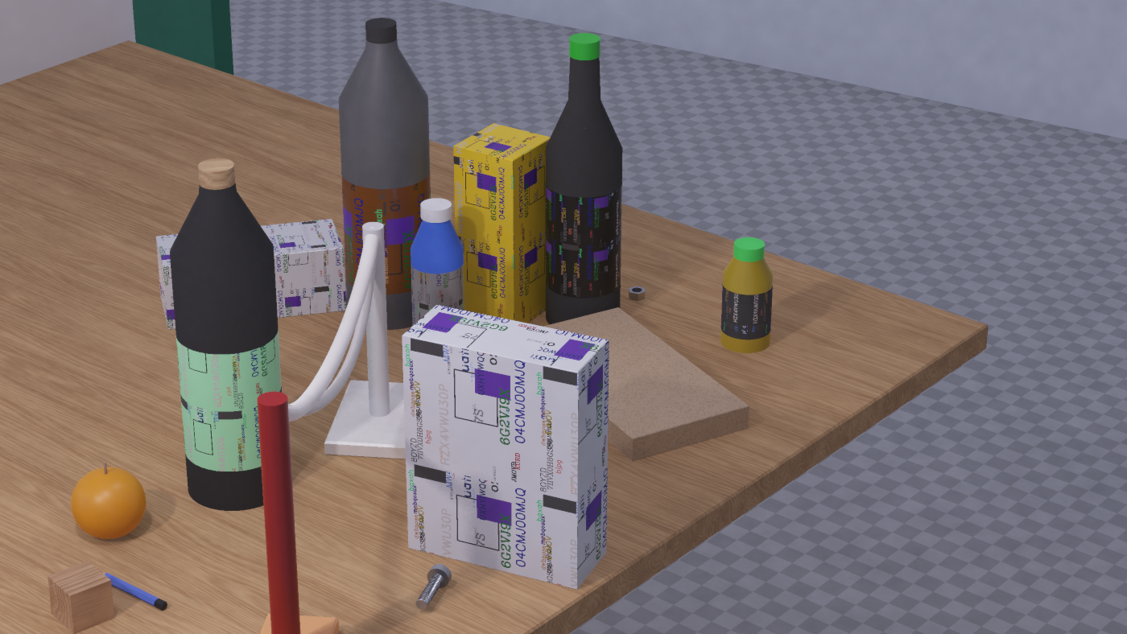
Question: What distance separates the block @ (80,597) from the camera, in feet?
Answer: Measured from the camera, the block @ (80,597) is 6.4 feet away.

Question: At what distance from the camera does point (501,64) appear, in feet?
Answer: Point (501,64) appears at a camera distance of 17.6 feet.

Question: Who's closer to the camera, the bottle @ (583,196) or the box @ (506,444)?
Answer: Of the bottle @ (583,196) and the box @ (506,444), the shallower in depth is the box.

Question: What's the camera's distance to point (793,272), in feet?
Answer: From the lens, point (793,272) is about 8.4 feet away.

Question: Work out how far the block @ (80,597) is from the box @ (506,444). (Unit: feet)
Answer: The box @ (506,444) lies at a distance from the block @ (80,597) of about 1.2 feet.

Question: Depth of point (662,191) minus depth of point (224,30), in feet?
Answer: The depth gap between point (224,30) and the farther point (662,191) is 2.9 feet.

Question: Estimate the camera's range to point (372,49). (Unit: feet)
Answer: The camera is separated from point (372,49) by 7.7 feet.

